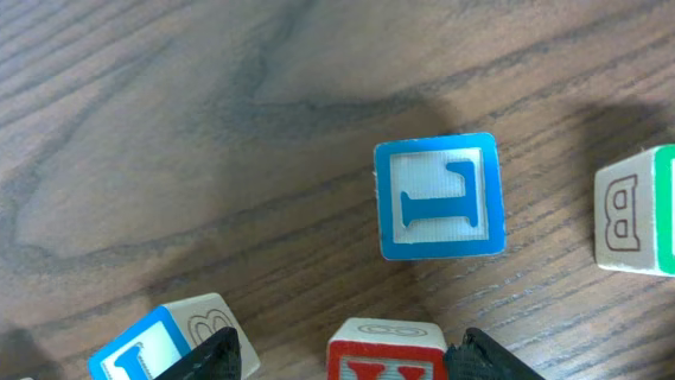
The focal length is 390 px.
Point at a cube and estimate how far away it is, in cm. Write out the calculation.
Location: (657, 206)
Endpoints: (658, 147), (658, 274)
Size in pixels = 274 - 147 = 127 px
Actual size ~ 2.9 cm
Depth = focal length * actual size / size in pixels = 390 * 2.9 / 127 = 8.9 cm
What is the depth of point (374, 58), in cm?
13.3
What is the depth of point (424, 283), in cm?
12.3
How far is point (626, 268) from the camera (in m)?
0.100
